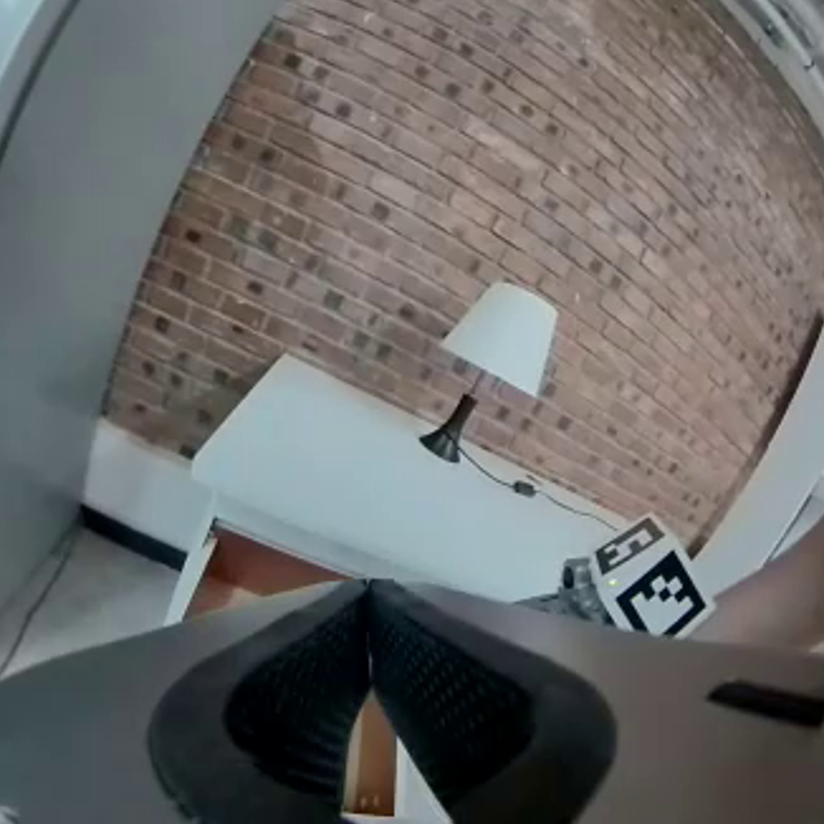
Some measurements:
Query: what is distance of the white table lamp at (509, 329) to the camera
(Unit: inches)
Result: 26.1 inches.
